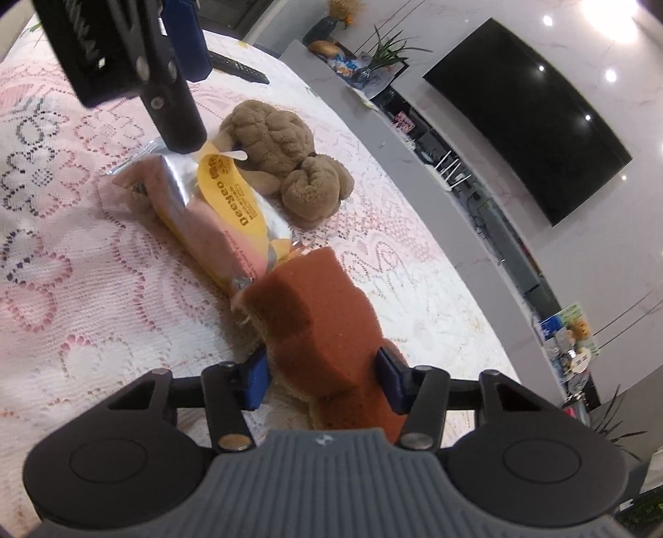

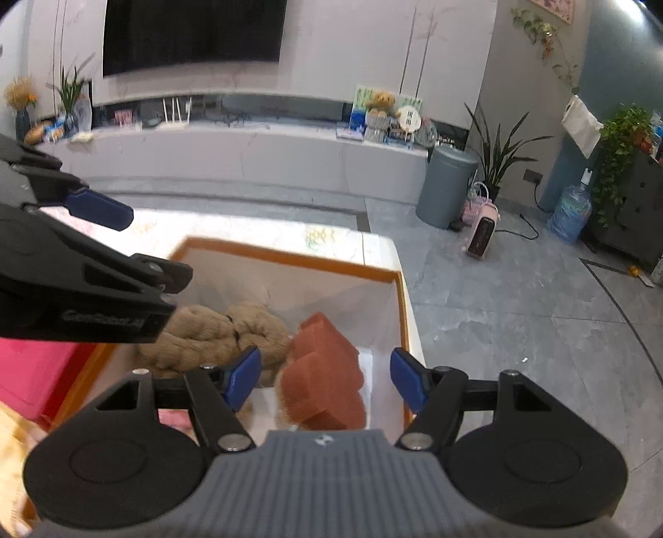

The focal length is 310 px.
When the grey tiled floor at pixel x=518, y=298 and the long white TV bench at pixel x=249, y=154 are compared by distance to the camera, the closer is the grey tiled floor.
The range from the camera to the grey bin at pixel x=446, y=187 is 1.40 m.
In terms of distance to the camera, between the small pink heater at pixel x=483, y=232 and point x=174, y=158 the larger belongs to point x=174, y=158.
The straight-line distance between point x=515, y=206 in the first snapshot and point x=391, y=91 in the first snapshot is 1.17 m.
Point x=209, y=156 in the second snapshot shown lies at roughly 1.54 m from the camera.
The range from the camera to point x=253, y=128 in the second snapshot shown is 1.50 m.
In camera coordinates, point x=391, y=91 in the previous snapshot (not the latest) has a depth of 1.88 m.
